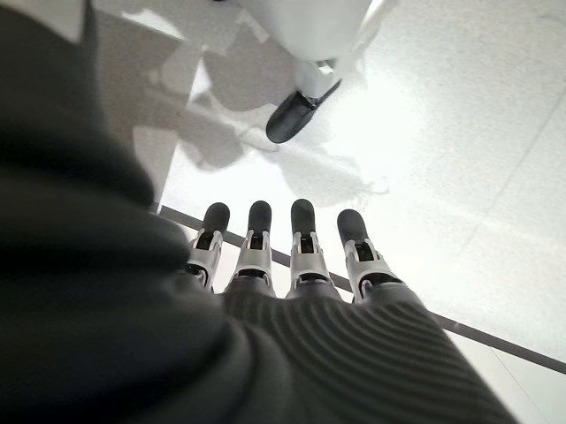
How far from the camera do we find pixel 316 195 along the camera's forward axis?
58.6cm

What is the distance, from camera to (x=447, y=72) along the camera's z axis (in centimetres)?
49.3

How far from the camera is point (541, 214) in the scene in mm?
528

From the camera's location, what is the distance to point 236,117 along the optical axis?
1.856 feet

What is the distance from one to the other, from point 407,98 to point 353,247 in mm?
525

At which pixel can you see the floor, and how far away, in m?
[460,132], 0.514 m

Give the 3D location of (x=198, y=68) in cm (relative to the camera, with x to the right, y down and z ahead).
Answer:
(-13.1, -30.2, 55.1)

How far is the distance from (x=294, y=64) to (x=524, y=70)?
0.422 metres

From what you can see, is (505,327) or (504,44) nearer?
(504,44)

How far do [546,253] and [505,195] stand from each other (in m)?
0.166

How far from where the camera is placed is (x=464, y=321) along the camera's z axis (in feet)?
1.994

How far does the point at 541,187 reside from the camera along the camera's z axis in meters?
0.515

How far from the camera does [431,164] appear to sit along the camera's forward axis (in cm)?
53.6

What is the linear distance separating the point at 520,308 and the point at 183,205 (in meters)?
0.803

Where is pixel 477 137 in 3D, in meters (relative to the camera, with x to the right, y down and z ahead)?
(0.418, -0.147, 0.512)

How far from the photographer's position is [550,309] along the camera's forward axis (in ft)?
1.886
